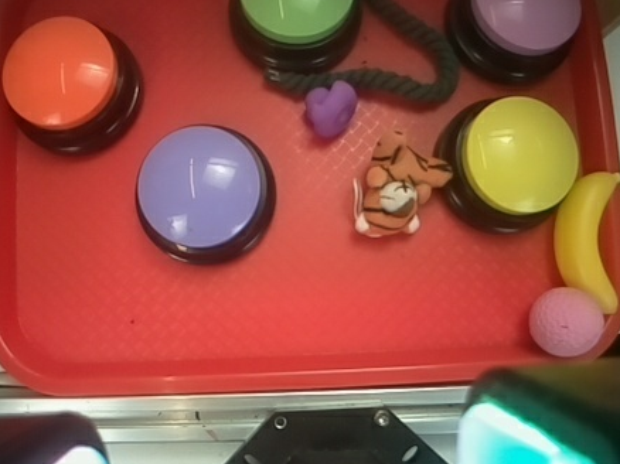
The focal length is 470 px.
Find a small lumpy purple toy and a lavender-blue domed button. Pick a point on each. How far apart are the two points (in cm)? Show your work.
Small lumpy purple toy: pixel (329, 109), depth ≈ 27.6 cm
Lavender-blue domed button: pixel (203, 184), depth ≈ 26.9 cm
Offset across the image ≈ 8.6 cm
Depth offset = 27.6 - 26.9 = 0.7 cm
Total distance = √(offset across the image² + depth offset²) = √(8.6² + 0.7²) = 8.6 cm
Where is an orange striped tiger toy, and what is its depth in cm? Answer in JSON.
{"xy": [395, 184], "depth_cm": 27.1}
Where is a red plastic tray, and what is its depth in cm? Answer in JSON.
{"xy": [104, 340], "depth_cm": 29.4}
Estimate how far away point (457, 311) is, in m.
0.298
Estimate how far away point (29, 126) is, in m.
0.283
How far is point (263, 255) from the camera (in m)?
0.298
